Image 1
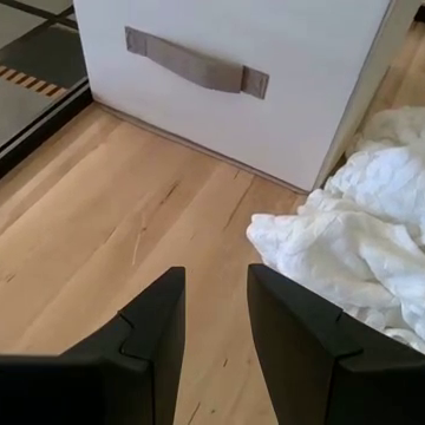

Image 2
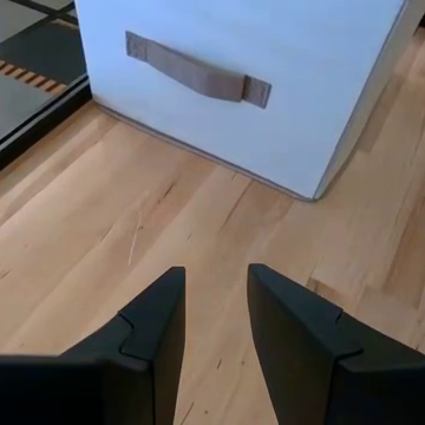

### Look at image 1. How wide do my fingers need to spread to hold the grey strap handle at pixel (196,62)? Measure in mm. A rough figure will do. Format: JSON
{"result_mm": 26}

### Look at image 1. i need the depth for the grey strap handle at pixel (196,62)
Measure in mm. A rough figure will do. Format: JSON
{"result_mm": 325}

